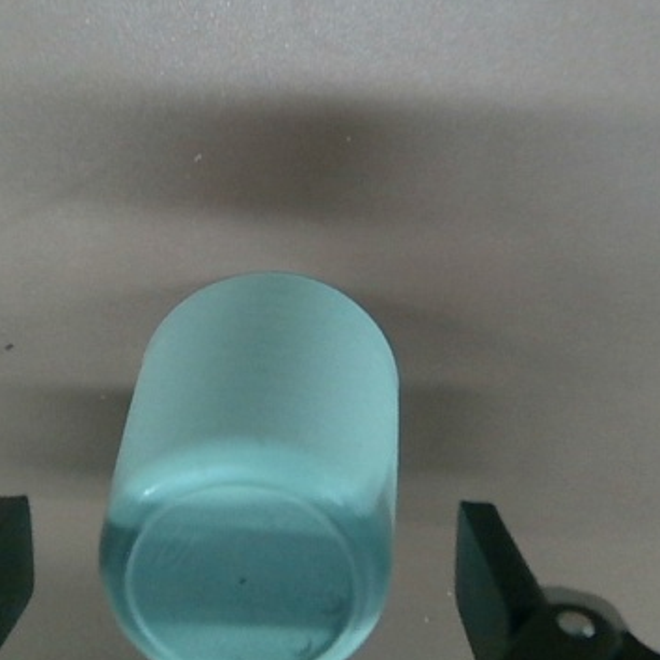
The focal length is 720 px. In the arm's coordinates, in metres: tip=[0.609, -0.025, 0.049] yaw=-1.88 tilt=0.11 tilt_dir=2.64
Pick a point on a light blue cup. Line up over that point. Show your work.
Light blue cup: at (247, 543)
Spot straight below the gripper: (251, 519)
Offset right in the image ≈ 0.001 m
Offset up in the image ≈ 0.015 m, ignoring height (the point only appears below the landing spot because of the viewpoint)
Image right, in the arm's axes = (cos(yaw), sin(yaw)) = (cos(-1.88), sin(-1.88)) = (-0.304, -0.953)
Image up, in the arm's axes = (-sin(yaw), cos(yaw)) = (0.953, -0.304)
Move = offset right * image right + offset up * image up = 0.001 * (-0.304, -0.953) + 0.015 * (0.953, -0.304) = (0.014, -0.006) m
New position = tip + move = (0.609, -0.025) + (0.014, -0.006) = (0.623, -0.031) m
Length of the move = sqrt(0.014^2 + (-0.006)^2) = 0.015 m
Lined up before the move (within 0.02 m)? 0.015 < 0.02, so yes
